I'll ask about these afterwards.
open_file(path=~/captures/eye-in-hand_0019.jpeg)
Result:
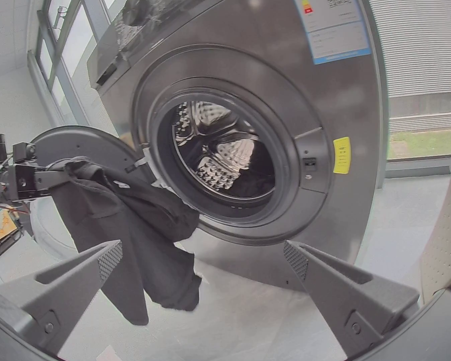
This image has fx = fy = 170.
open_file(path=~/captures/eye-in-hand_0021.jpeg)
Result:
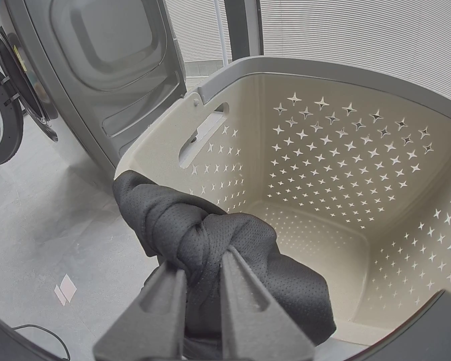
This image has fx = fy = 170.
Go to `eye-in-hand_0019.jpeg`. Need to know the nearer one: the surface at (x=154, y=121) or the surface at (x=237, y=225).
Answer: Looks like the surface at (x=154, y=121).
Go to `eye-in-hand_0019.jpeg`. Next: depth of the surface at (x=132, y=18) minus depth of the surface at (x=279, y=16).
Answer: The gap is 0.041 m.
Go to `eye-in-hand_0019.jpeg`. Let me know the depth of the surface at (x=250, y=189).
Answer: Its depth is about 0.533 m.
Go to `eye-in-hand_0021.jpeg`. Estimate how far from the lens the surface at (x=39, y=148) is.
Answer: Roughly 0.827 m.
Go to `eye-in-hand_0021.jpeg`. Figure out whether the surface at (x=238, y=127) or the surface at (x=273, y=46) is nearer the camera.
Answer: The closer one is the surface at (x=238, y=127).
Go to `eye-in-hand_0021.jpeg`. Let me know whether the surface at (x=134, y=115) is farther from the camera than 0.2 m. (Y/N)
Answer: Y.
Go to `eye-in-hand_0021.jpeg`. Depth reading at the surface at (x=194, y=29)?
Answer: The camera is 0.561 m from the surface at (x=194, y=29).
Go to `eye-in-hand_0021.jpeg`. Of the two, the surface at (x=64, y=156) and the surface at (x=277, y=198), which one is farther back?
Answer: That would be the surface at (x=64, y=156).
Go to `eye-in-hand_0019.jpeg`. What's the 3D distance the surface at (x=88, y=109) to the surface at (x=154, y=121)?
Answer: Straight line: 2.327 m.
